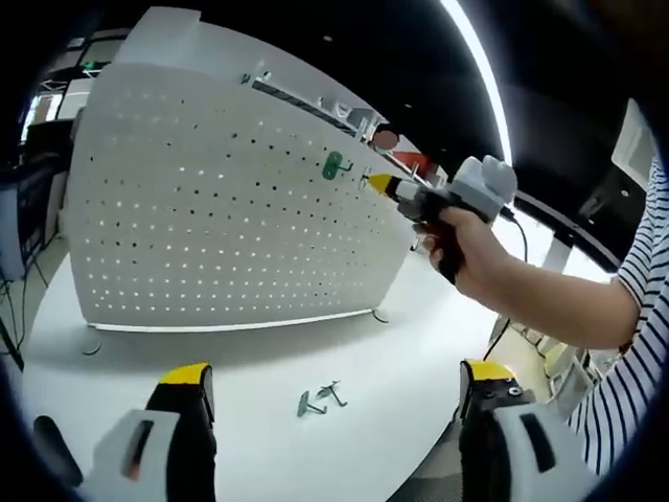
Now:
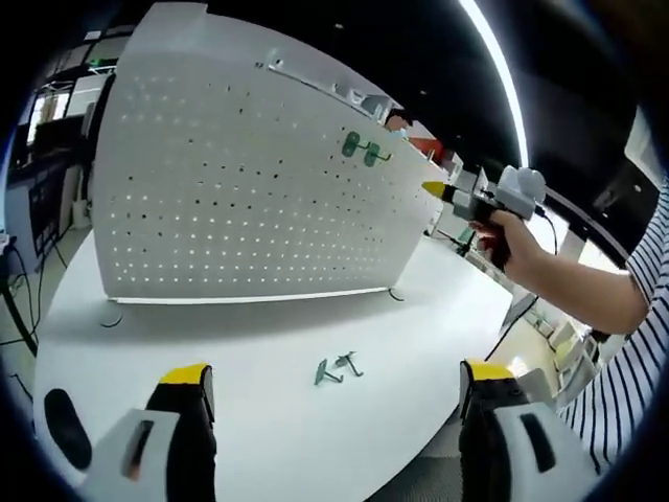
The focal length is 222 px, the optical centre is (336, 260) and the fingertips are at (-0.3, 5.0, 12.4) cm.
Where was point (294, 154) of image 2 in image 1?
[274, 177]
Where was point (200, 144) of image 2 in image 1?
[178, 167]
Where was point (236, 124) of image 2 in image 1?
[216, 145]
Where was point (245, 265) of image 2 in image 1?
[222, 293]
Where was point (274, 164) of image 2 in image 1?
[253, 189]
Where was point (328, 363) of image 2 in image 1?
[310, 394]
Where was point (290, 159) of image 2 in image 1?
[269, 183]
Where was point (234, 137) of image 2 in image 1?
[213, 159]
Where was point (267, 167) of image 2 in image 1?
[246, 193]
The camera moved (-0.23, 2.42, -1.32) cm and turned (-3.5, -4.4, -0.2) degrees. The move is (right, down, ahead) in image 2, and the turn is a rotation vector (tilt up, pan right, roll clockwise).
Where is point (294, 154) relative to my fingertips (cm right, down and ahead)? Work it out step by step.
Match in image 1: (274, 177)
Lens distortion: too large to triangulate
Depth by eye ≈ 28.6 cm
Right of the camera ≈ -6.0 cm
Down from the camera ≈ -15.2 cm
Offset = (right, down, depth) - fingertips = (-6.0, -15.2, 28.6) - (-0.3, 5.0, 12.4) = (-5.7, -20.2, 16.2) cm
Is that point where the fingertips would close? no
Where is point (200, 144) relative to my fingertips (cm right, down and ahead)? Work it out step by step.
Match in image 1: (178, 167)
Lens distortion: too large to triangulate
Depth by eye ≈ 20.8 cm
Right of the camera ≈ -16.8 cm
Down from the camera ≈ -14.3 cm
Offset = (right, down, depth) - fingertips = (-16.8, -14.3, 20.8) - (-0.3, 5.0, 12.4) = (-16.5, -19.3, 8.4) cm
Is that point where the fingertips would close? no
